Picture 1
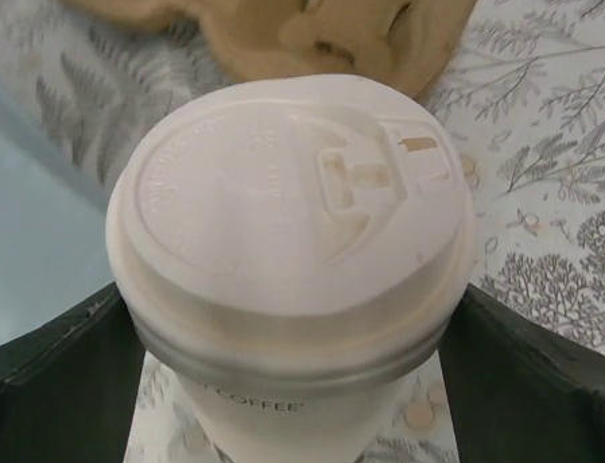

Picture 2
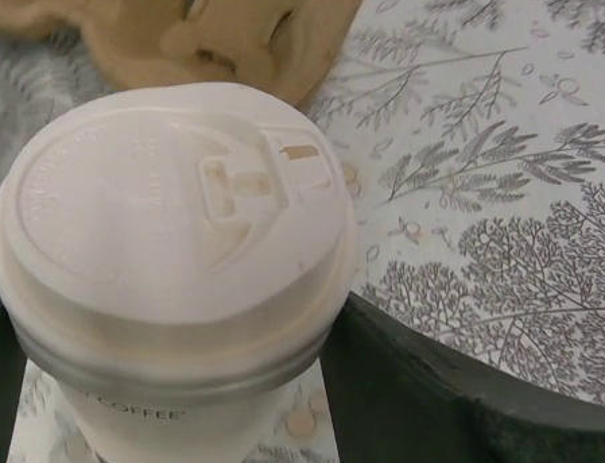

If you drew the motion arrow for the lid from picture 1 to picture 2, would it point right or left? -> left
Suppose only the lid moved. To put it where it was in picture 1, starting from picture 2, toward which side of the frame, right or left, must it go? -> right
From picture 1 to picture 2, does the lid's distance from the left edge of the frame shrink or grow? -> shrink
